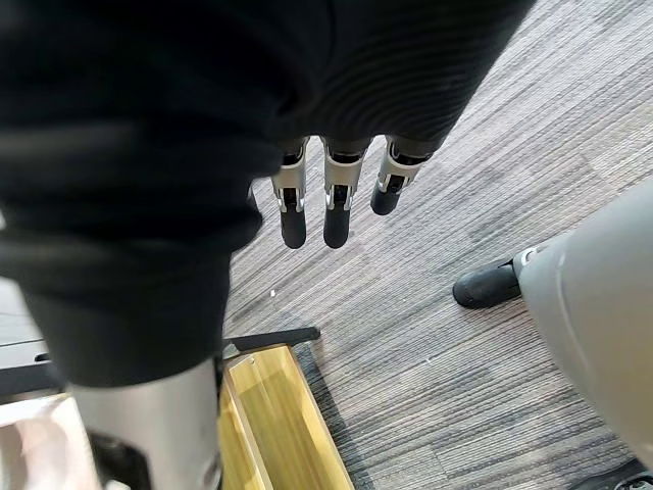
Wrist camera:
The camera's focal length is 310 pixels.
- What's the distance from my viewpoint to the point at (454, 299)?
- 0.566 meters
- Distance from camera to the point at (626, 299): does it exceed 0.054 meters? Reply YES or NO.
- YES
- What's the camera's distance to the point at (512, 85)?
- 0.548 meters
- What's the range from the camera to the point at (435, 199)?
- 0.597 meters
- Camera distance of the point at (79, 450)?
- 0.257 meters
